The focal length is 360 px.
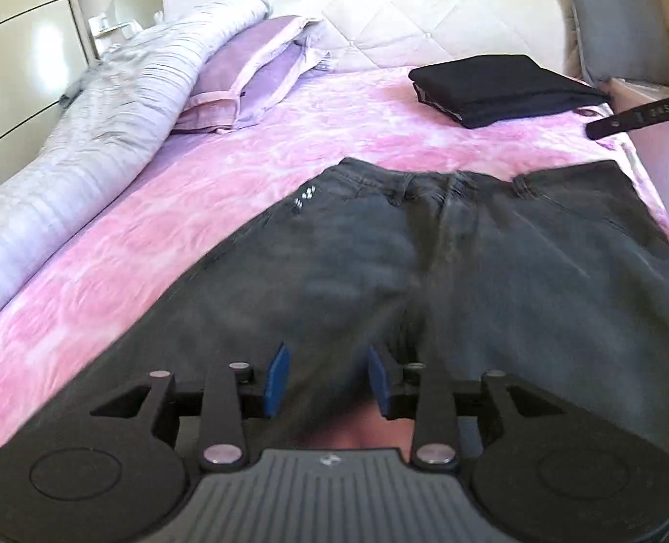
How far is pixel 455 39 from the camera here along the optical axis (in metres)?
0.82

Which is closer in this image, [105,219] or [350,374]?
[350,374]

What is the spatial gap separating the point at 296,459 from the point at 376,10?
114.7 cm

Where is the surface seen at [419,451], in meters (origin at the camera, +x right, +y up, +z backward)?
(0.016, -0.035, -0.063)

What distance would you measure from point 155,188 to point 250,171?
19.6 centimetres

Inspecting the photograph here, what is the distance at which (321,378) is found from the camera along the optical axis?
21.9 centimetres

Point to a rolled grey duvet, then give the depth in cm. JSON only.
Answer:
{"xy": [68, 170], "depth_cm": 51.7}

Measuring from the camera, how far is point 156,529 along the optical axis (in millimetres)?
40

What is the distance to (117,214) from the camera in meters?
0.55

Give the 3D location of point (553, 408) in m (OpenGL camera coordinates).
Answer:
(0.055, -0.035, -0.074)

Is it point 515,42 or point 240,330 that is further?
point 515,42

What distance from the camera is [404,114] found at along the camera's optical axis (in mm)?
628

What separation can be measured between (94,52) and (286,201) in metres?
2.00

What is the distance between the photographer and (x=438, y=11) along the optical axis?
80.2 cm

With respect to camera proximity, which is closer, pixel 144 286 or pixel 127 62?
pixel 144 286

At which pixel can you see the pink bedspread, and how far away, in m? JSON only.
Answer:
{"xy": [200, 223], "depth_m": 0.463}

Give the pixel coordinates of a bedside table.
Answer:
(649,93)

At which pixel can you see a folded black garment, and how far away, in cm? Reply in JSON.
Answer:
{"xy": [502, 82], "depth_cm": 56.1}

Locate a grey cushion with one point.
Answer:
[615, 9]

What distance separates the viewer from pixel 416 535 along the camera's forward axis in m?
0.04

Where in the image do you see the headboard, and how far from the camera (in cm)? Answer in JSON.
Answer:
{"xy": [434, 19], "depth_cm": 81.6}

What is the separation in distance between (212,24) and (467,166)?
740mm

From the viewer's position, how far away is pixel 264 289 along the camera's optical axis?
30.6cm
